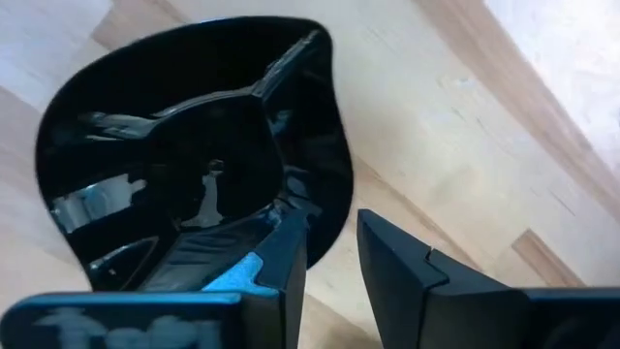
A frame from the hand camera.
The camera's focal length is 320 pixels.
Camera-wise, the spot at pixel <235, 273> or the spot at pixel <292, 96>, which is closer? The spot at pixel <235, 273>, I think.
Camera-to-spot at pixel <224, 184> range? Around 11.3 centimeters.
Kindly provide the distance between the spot at pixel <292, 96> and the spot at pixel <235, 273>. About 5.9 centimeters, straight-line.
Kindly provide the distance between the spot at pixel <374, 124> and the spot at pixel <224, 184>. Roughly 6.0 centimeters in a straight line.
If I'm looking through this camera, how far away is the spot at pixel <516, 160>? 13.3 centimeters from the camera.
